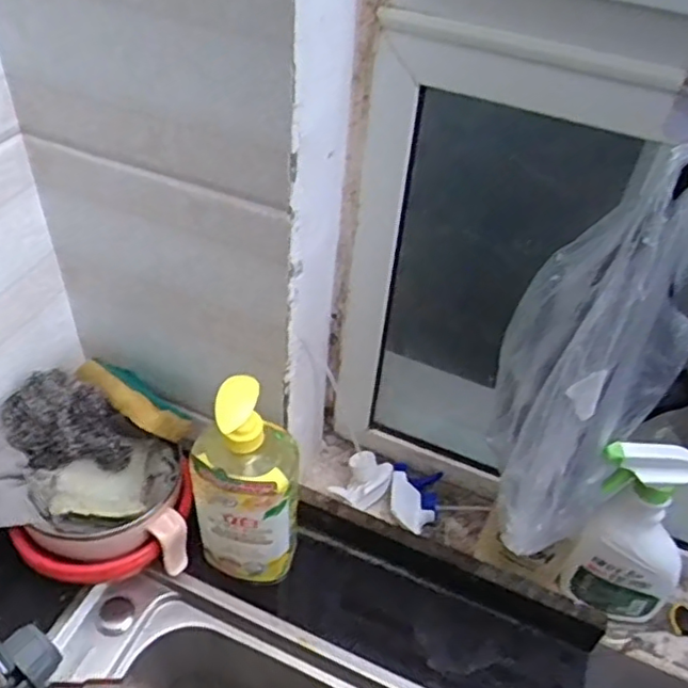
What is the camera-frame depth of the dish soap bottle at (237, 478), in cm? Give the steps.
Edges: (243, 374), (243, 581)
True size across the view ≈ 19.4 cm
Apparent size = 581 - 374 = 207 px
Focal length ≈ 660 px
Distance = focal length × true size / apparent size = 660 × 19.4 / 207 = 61.9 cm
